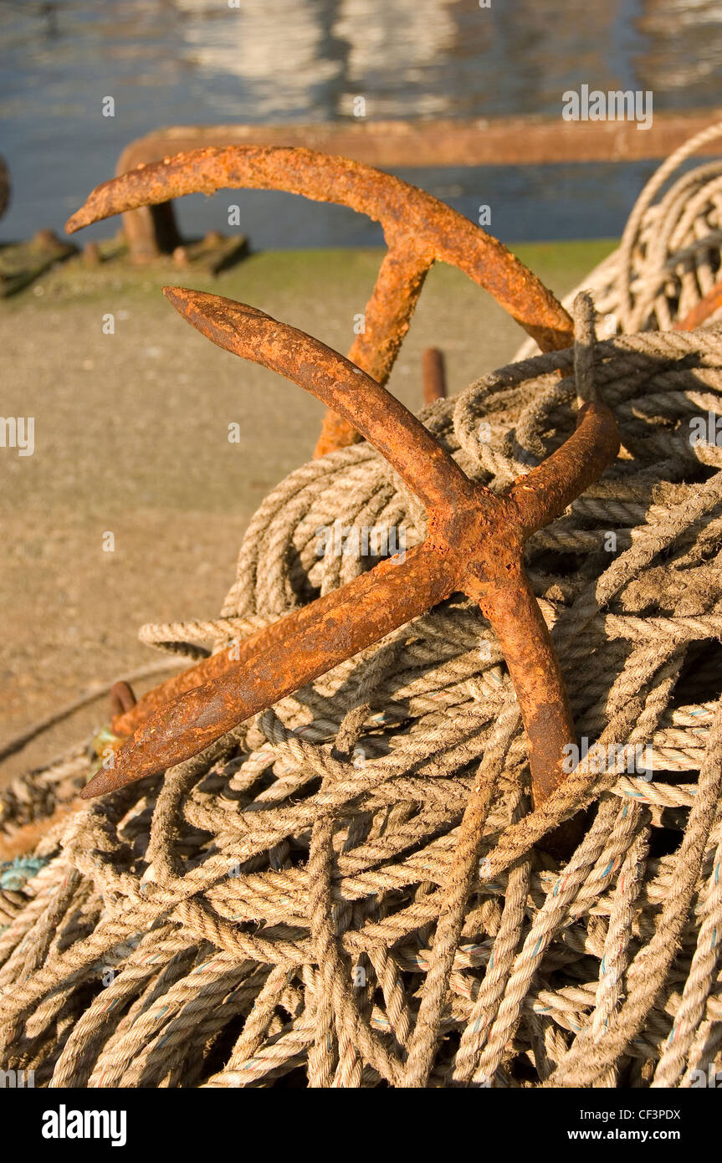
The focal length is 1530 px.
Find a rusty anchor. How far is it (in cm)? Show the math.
Pixel: (385, 590)
Edges: (87, 795), (599, 404)
Span in the image = sqrt((599 - 87)^2 + (795 - 404)^2) = 644 px
True span: about 45.0 cm
Distance = focal length * true span / span in the image = 1530 * 45.0 / 644 = 106.9 cm
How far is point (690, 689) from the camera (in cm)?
119.2
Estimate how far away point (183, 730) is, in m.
1.066
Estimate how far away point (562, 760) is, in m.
1.105
